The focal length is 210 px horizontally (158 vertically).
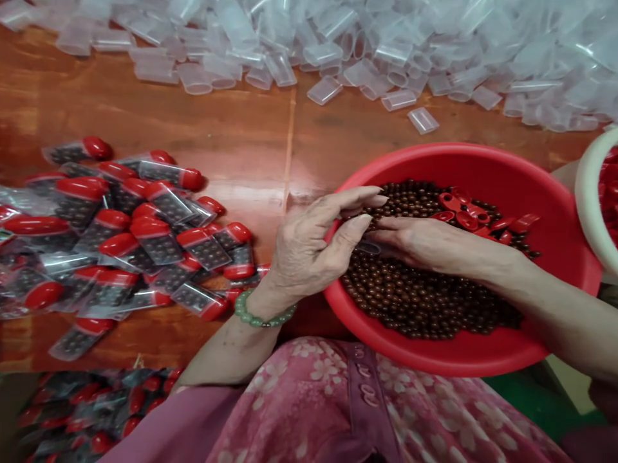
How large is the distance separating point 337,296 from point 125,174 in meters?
0.332

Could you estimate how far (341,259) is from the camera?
14.6 centimetres

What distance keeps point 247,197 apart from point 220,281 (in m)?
0.167

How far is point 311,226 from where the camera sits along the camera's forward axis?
0.463ft

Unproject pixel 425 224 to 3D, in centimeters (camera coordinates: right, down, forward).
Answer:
(12.0, -1.0, 20.3)

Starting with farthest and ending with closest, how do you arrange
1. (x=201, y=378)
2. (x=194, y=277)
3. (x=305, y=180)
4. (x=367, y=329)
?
1. (x=305, y=180)
2. (x=194, y=277)
3. (x=201, y=378)
4. (x=367, y=329)

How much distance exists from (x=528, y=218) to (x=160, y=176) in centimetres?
50.4

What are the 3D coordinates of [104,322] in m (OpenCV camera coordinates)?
(-0.259, 0.154, 0.284)

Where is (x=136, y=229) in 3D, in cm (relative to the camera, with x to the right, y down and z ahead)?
(-19.6, -0.3, 25.3)

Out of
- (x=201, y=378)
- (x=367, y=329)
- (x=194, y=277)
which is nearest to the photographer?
(x=367, y=329)

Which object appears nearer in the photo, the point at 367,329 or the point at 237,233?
the point at 367,329

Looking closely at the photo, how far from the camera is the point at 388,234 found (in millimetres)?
223

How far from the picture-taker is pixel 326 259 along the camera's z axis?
0.145m

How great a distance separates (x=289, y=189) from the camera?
1.068 feet

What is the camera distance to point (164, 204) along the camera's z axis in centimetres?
27.4

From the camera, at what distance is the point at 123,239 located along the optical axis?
0.837ft

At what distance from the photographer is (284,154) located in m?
0.335

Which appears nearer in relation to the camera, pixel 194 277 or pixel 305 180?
pixel 194 277

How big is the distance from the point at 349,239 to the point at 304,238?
0.036 metres

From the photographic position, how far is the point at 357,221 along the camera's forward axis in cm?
15.5

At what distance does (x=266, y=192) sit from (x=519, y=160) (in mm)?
325

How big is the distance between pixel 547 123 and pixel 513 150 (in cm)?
10.0
